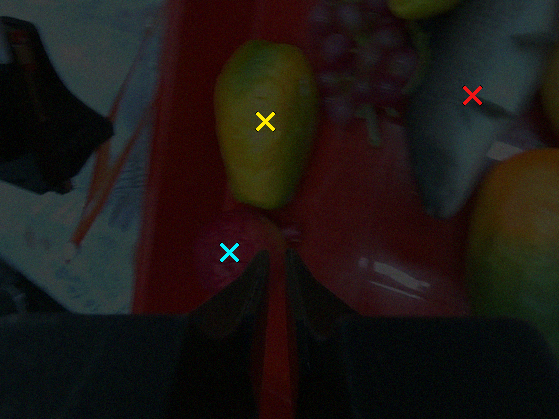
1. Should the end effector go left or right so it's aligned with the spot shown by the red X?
right
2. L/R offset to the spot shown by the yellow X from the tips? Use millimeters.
8 mm to the left
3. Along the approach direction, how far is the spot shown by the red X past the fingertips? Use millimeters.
70 mm
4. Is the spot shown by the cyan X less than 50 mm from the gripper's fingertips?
no
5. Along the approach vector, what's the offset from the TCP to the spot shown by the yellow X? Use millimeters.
92 mm
